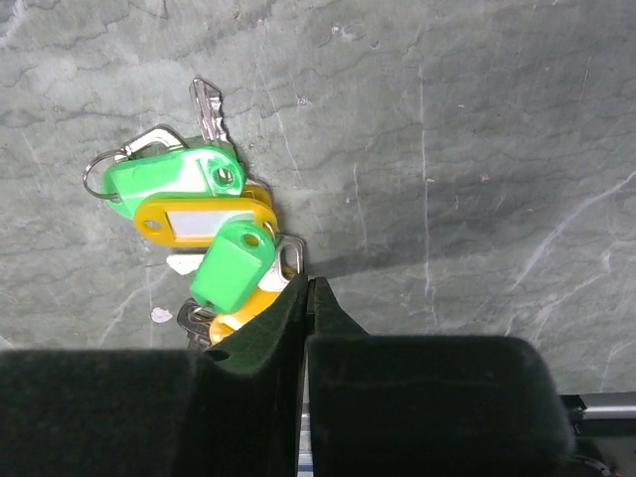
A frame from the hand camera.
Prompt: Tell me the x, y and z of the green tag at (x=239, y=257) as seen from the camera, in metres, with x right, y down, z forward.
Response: -0.031, 0.008, 0.140

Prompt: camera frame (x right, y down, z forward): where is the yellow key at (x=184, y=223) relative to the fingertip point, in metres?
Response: -0.046, -0.021, -0.015

